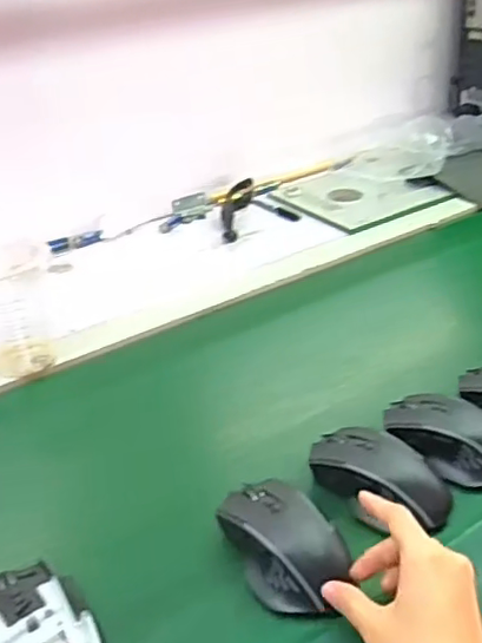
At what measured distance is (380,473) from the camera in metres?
0.536

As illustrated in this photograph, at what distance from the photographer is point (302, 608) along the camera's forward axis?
0.467 metres

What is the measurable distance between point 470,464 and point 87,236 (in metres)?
0.639

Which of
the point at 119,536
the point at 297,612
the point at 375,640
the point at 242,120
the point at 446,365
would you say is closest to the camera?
the point at 375,640

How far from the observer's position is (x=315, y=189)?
110.5cm

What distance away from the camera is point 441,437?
564mm

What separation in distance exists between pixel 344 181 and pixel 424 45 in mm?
329

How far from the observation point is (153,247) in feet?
3.269

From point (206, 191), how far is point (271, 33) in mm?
320

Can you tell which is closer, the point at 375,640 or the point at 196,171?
the point at 375,640

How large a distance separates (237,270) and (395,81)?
60.0 cm

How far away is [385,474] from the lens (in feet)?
1.756

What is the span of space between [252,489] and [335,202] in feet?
2.056

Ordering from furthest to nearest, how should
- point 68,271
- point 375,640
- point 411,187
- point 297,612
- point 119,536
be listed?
1. point 411,187
2. point 68,271
3. point 119,536
4. point 297,612
5. point 375,640

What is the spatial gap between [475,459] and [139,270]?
0.526 m

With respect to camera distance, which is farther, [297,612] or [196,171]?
[196,171]

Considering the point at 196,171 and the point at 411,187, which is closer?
the point at 411,187

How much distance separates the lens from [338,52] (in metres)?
1.198

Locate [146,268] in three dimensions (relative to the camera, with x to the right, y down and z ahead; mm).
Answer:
(-128, -73, 931)

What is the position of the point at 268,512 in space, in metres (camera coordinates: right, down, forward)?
(0.020, 0.137, 0.501)

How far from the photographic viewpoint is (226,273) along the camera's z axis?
0.882 m

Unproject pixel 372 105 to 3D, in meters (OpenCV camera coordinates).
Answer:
(0.248, -0.406, 1.260)

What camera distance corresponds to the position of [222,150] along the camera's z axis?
1.246m
